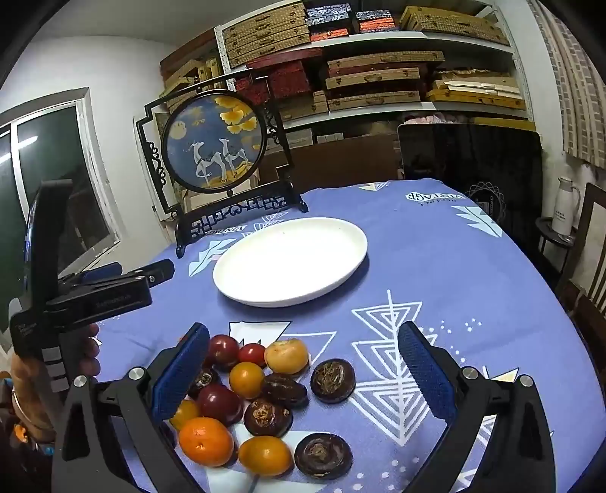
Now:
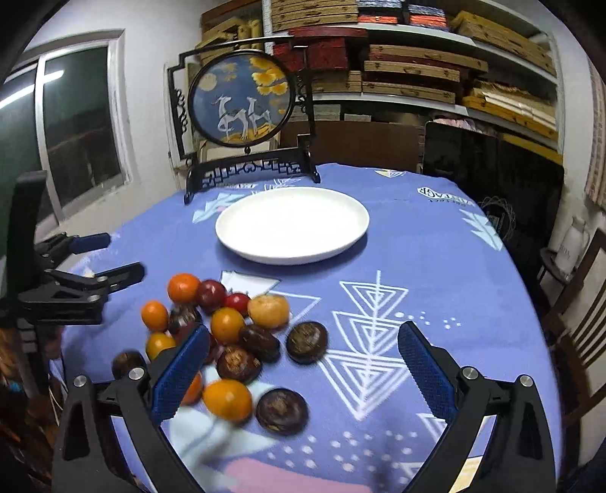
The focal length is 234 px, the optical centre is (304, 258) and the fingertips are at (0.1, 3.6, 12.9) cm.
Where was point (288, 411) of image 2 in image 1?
[329, 455]
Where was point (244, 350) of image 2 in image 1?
[270, 402]
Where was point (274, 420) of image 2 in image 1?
[317, 467]
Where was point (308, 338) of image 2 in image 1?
[334, 377]
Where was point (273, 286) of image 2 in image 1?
[285, 329]
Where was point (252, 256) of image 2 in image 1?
[257, 302]
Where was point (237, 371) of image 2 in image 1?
[268, 425]
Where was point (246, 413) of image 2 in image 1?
[287, 465]
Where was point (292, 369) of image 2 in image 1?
[324, 411]
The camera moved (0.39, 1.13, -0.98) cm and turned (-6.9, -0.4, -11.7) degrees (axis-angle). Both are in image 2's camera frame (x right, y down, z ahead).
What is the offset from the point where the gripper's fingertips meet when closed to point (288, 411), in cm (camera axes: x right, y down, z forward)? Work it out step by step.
Same point in image 1: (329, 455)
Lens distortion: too large to triangulate
Estimated depth ≈ 14.2 cm
Right of the camera ≈ -1.2 cm
Down from the camera ≈ 11.1 cm
From the fingertips = (right, down, depth) - fingertips = (-1.2, 11.1, 14.2) - (0.1, 3.6, 12.9) = (-1.3, 7.5, 1.3) cm
Would closing now pinch that exact spot? no
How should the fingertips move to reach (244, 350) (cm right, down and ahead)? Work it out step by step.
Same point in image 1: (270, 402)
Lens distortion: too large to triangulate
Estimated depth ≈ 19.4 cm
Right of the camera ≈ -5.4 cm
Down from the camera ≈ 8.3 cm
From the fingertips = (right, down, depth) - fingertips = (-5.4, 8.3, 19.4) - (0.1, 3.6, 12.9) = (-5.5, 4.7, 6.5) cm
Would closing now pinch that exact spot? no
